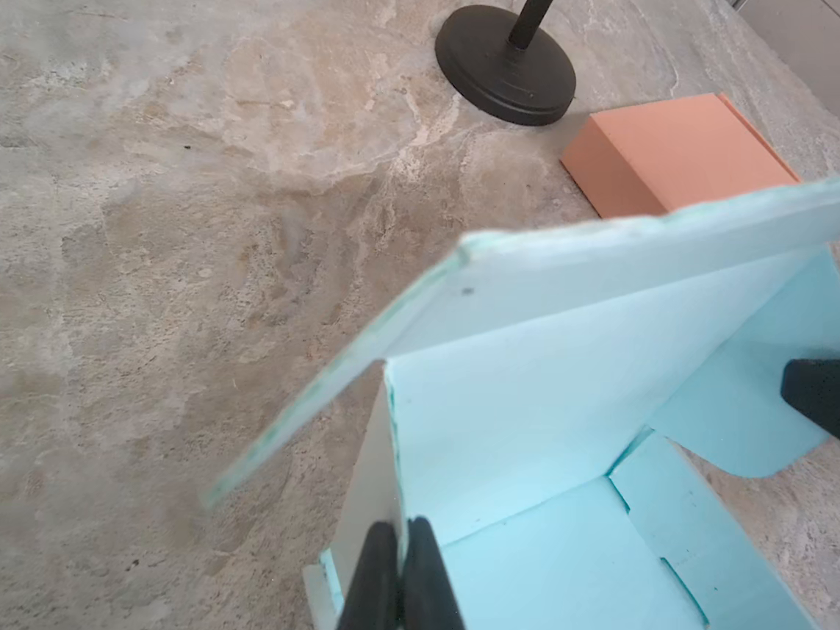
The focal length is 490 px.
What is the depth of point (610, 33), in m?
0.484
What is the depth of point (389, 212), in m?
0.287
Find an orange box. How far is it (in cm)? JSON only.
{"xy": [661, 156], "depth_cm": 32.1}
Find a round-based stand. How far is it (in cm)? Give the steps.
Position in the image: (519, 83)
Opposite edges: (441, 28), (569, 104)
Size in pixels = sqrt((569 - 441)**2 + (104 - 28)**2) = 149 px
Actual size ~ 11.1 cm
Depth = focal length * actual size / size in pixels = 490 * 11.1 / 149 = 36.5 cm
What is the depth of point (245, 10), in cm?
33.9
